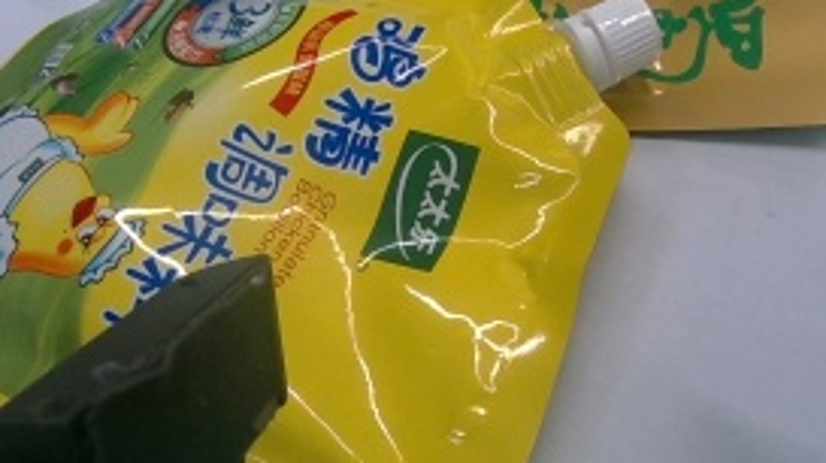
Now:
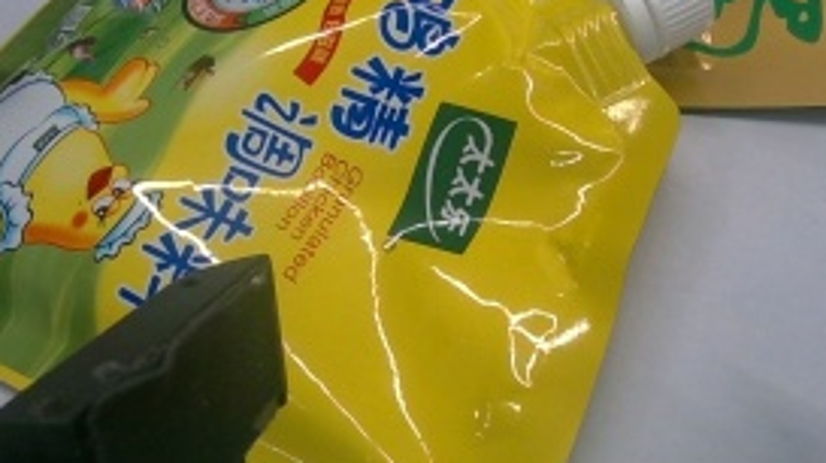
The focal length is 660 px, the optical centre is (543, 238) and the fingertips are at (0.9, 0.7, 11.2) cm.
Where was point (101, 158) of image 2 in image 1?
[85, 189]
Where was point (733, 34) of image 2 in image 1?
[682, 62]
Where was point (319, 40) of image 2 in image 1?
[293, 74]
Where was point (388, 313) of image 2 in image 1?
[362, 328]
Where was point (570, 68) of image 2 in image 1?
[528, 96]
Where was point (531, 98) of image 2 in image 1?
[493, 125]
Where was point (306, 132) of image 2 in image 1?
[281, 160]
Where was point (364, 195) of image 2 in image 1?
[338, 218]
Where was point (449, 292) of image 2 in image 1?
[418, 306]
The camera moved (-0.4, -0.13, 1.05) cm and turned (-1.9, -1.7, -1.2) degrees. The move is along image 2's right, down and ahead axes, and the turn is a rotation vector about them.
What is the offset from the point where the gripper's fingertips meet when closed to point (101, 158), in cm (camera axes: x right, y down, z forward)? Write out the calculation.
Same point in image 1: (85, 189)
Lens distortion: small
Without the rotation = (85, 189) rotated by (1.9, 1.7, 1.2) degrees = (113, 159)
Parallax in x = 113 - 101 = 12 px
Pixels from centre = 113 - 543 = -430 px
Depth = (focal length * move right - pixels from centre * move ahead) / parallax = (660 * (-0.4) - (-430) * 1.05) / 12 = (-264 - (-451.5)) / 12 = 187.5 / 12 = 15.6 cm
Right of the camera = (x - centre x) * depth / focal length = (101 - 543) * 15.6 / 660 = -10.4 cm
Down from the camera = (y - centre y) * depth / focal length = (158 - 238) * 15.6 / 660 = -1.9 cm
From the fingertips = (right, down, depth) - fingertips = (-10.4, -1.9, 15.6) - (0.9, 0.7, 11.2) = (-11.3, -2.6, 4.4) cm
Between the fingers? no
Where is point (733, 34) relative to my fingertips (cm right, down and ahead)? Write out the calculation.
Same point in image 1: (682, 62)
Lens distortion: small
Without the rotation = (682, 62) rotated by (1.9, 1.7, 1.2) degrees = (708, 40)
Parallax in x = 708 - 733 = -25 px
Pixels from centre = 708 - 543 = 165 px
Depth = (focal length * move right - pixels from centre * move ahead) / parallax = (660 * (-0.4) - 165 * 1.05) / (-25) = (-264 - 173.25) / (-25) = -437.25 / (-25) = 17.5 cm
Right of the camera = (x - centre x) * depth / focal length = (733 - 543) * 17.5 / 660 = 5.0 cm
Down from the camera = (y - centre y) * depth / focal length = (34 - 238) * 17.5 / 660 = -5.4 cm
From the fingertips = (right, down, depth) - fingertips = (5.0, -5.4, 17.5) - (0.9, 0.7, 11.2) = (4.1, -6.1, 6.3) cm
Between the fingers? no
